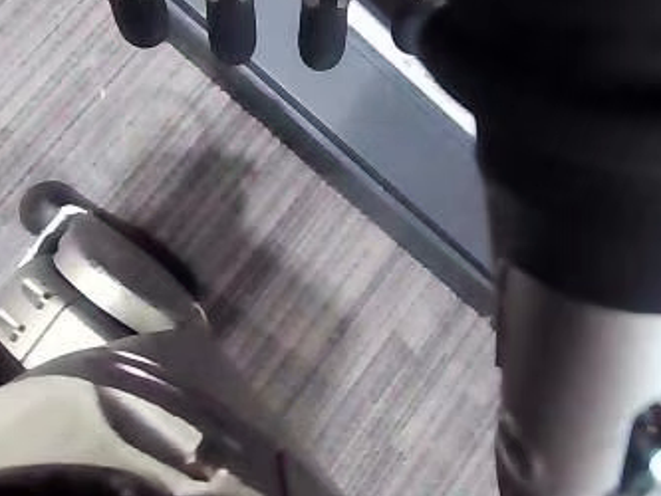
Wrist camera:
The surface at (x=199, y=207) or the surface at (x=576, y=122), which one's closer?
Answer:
the surface at (x=576, y=122)
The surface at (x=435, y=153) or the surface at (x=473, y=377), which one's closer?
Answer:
the surface at (x=435, y=153)
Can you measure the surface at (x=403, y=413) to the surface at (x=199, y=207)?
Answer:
about 30.6 cm
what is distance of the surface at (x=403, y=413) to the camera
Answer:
about 66.0 cm
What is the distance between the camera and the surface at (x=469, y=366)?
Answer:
about 67.8 cm
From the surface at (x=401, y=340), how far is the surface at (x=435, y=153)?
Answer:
about 22.7 cm
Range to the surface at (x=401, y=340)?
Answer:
about 65.6 cm
